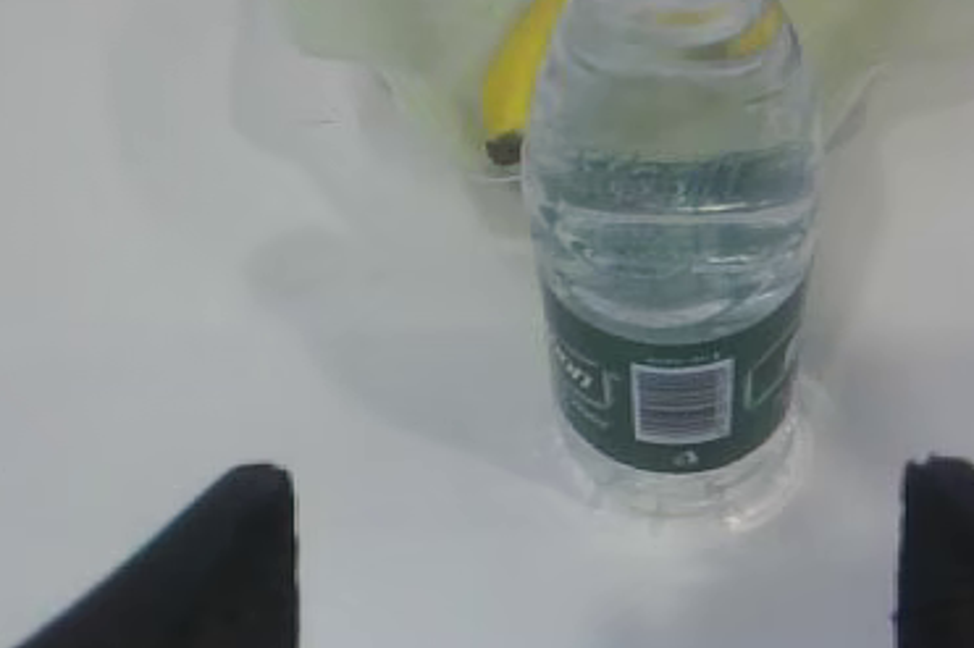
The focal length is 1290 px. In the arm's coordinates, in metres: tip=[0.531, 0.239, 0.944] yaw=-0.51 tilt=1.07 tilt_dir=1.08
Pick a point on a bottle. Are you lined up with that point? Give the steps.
Bottle: pixel (673, 161)
Where the gripper would land, going straight down: below the image
Gap right in the image ~ 0.012 m
Gap up in the image ~ 0.101 m
Image right, in the arm's axes = (cos(yaw), sin(yaw)) = (cos(-0.51), sin(-0.51)) = (0.873, -0.488)
Image up, in the arm's axes = (-sin(yaw), cos(yaw)) = (0.488, 0.873)
Move = gap right * image right + gap up * image up = 0.012 * (0.873, -0.488) + 0.101 * (0.488, 0.873) = (0.060, 0.082) m
Goal = tip + move = (0.531, 0.239) + (0.060, 0.082) = (0.591, 0.321) m
Distance to move = sqrt(0.060**2 + 0.082**2) = 0.102 m
Lined up (within 0.02 m)? 0.102 >= 0.02, so no
